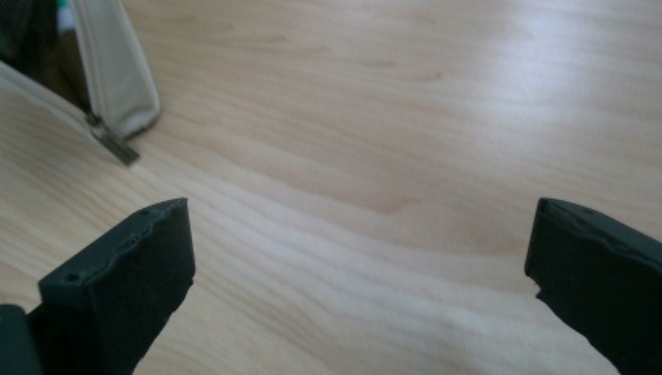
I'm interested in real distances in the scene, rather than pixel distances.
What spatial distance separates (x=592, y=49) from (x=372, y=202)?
18.6 cm

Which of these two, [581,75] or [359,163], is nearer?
[359,163]

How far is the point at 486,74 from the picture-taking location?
215mm

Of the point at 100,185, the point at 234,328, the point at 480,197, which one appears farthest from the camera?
the point at 100,185

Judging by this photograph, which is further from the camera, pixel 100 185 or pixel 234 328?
pixel 100 185

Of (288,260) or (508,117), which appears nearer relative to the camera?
(288,260)

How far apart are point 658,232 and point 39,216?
0.304 m

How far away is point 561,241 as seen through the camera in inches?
2.92

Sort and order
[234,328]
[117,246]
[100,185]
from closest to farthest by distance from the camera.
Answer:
[117,246] → [234,328] → [100,185]

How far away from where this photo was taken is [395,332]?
13.6 cm

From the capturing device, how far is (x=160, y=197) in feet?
0.600

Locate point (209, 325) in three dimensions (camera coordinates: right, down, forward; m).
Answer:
(-0.051, 0.059, 0.143)

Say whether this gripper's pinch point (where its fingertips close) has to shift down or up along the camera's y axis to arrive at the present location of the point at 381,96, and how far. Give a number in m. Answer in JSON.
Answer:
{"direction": "up", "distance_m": 0.063}

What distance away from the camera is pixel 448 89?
210mm

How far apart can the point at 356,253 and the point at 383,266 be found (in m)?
0.013

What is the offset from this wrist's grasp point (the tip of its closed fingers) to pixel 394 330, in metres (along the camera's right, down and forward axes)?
(0.017, 0.051, 0.024)

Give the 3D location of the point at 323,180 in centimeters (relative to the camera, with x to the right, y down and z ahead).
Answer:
(-0.3, -0.4, 18.0)

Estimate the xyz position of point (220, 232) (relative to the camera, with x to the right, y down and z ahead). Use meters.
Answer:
(-0.054, 0.022, 0.168)

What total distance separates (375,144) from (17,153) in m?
0.222

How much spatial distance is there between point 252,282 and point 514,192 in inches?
5.22

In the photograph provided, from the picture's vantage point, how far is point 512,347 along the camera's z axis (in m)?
0.129

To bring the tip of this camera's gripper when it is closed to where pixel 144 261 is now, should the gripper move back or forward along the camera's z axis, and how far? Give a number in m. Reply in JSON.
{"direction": "back", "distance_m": 0.046}

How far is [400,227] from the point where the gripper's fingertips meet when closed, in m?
0.056

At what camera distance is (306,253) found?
0.157m

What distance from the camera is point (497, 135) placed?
0.187 m

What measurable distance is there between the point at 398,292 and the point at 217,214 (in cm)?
9.6

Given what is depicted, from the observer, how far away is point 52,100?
167mm
